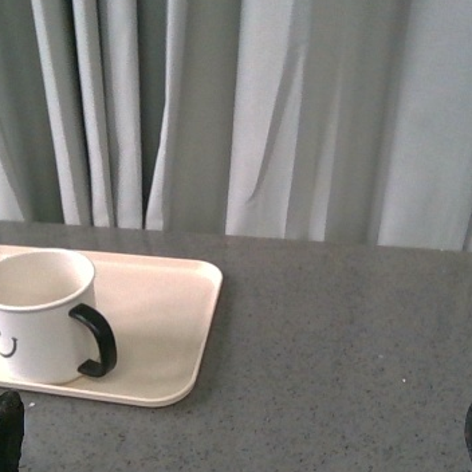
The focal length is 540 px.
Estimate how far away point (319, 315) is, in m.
0.54
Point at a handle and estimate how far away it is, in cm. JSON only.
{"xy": [83, 313], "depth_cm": 41.7}
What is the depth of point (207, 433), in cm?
40.9
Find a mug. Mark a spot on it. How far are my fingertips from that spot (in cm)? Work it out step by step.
Where the fingertips would meet: at (243, 409), depth ≈ 10.0 cm
Mug: at (47, 329), depth ≈ 41.4 cm
Forward = object depth − fingertip depth = 41.4 − 10.0 = 31.4 cm
Right of the fingertips ≈ -12.7 cm
Down from the fingertips ≈ 0.8 cm
Distance = √(forward² + right² + down²) = √(31.4² + (-12.7)² + 0.8²) = 33.9 cm
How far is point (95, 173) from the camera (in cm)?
67.3
